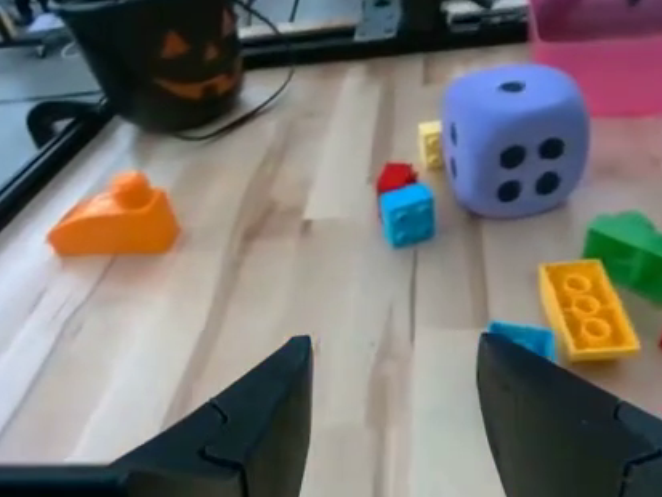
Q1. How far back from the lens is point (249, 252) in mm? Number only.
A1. 374

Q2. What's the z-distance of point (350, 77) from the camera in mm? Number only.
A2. 590

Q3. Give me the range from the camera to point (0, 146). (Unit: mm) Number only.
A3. 2678

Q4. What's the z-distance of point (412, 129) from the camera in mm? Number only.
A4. 476

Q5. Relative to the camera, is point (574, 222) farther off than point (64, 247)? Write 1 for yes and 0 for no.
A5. 0

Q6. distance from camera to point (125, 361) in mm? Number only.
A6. 311

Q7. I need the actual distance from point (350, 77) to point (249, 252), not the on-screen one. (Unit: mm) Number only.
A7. 302

